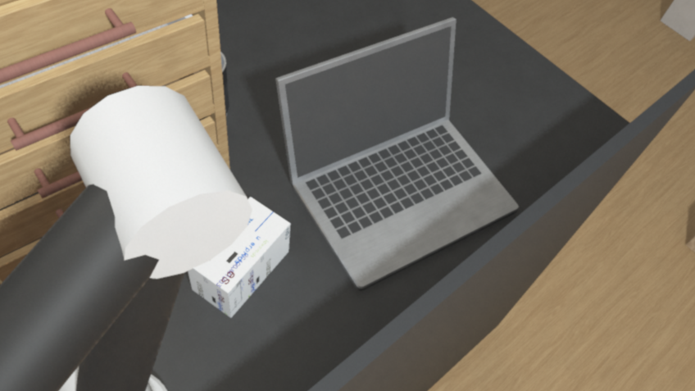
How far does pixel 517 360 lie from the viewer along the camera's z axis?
1.82 m

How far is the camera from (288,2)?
47.33 inches

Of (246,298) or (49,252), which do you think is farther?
(246,298)

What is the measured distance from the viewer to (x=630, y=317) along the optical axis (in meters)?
1.94

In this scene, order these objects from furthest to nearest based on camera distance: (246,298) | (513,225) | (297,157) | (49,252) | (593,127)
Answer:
1. (593,127)
2. (297,157)
3. (246,298)
4. (513,225)
5. (49,252)

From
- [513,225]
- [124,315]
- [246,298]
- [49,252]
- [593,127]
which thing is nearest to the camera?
[49,252]

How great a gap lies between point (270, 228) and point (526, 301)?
4.282 feet

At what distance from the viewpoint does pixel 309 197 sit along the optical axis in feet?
3.13

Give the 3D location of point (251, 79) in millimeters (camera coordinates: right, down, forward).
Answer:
(-166, -201, 1086)

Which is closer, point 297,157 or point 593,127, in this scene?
point 297,157

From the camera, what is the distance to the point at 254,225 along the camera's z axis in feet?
2.75

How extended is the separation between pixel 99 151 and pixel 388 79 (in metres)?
0.61

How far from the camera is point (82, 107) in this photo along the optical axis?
66.0cm

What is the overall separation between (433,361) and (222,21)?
2.467 ft

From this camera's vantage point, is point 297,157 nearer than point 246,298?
No

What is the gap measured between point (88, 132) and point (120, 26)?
210 millimetres

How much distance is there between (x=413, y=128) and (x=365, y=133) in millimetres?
98

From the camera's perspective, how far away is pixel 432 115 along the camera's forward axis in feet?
3.42

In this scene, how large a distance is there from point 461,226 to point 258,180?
0.32 m

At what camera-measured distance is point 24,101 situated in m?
0.61

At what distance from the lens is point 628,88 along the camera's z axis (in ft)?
8.18

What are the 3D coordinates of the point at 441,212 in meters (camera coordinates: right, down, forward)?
(0.144, 0.026, 0.965)

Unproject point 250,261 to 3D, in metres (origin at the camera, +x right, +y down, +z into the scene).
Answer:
(-0.125, 0.085, 0.807)
